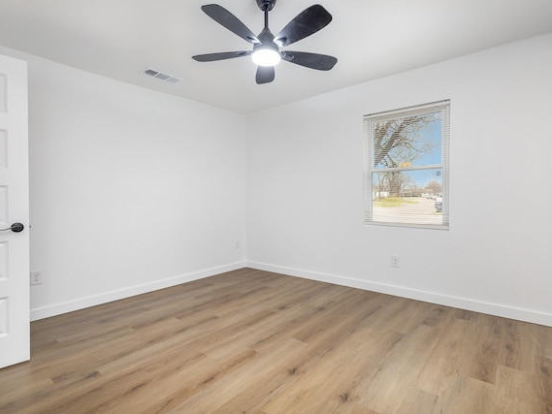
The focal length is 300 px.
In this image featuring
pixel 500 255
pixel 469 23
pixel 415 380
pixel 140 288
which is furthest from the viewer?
pixel 140 288

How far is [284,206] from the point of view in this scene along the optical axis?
4568 millimetres

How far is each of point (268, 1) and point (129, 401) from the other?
103 inches

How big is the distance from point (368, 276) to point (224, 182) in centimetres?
253

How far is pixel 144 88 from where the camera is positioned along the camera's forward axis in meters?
3.75

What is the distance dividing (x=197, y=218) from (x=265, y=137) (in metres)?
1.65

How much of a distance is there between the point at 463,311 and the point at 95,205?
13.1ft

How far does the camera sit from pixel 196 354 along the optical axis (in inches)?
88.8

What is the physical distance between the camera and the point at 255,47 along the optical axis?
2136 mm

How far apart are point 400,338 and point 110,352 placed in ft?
7.45

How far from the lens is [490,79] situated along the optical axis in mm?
2809

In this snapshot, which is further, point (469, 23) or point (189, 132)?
point (189, 132)

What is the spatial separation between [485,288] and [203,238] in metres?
3.48

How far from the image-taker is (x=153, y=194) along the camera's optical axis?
3.86m

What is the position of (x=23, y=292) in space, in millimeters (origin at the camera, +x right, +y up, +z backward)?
(-1787, -606, -2188)

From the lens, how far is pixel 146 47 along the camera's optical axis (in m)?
2.79

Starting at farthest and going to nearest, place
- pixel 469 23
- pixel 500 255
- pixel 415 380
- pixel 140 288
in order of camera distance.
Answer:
pixel 140 288, pixel 500 255, pixel 469 23, pixel 415 380

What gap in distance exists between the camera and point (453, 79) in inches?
119

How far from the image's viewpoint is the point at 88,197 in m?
3.31

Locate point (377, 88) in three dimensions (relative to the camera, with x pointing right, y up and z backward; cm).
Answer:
(122, 141, -356)

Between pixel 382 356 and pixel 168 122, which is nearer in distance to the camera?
pixel 382 356

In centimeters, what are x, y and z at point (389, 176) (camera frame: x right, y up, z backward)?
(136, 36, -357)

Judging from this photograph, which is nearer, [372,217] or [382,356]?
[382,356]
